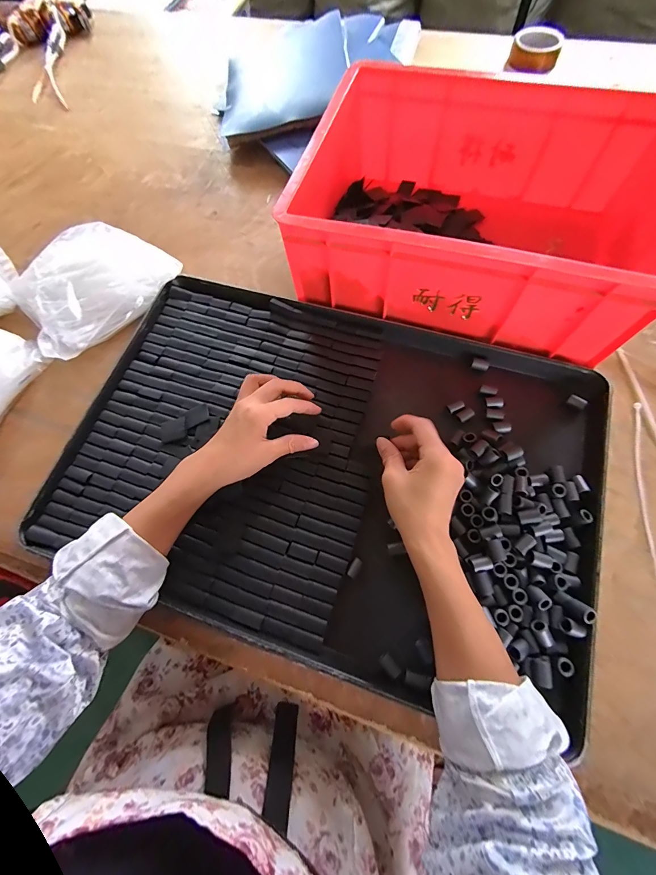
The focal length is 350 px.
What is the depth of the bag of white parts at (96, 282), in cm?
49.8
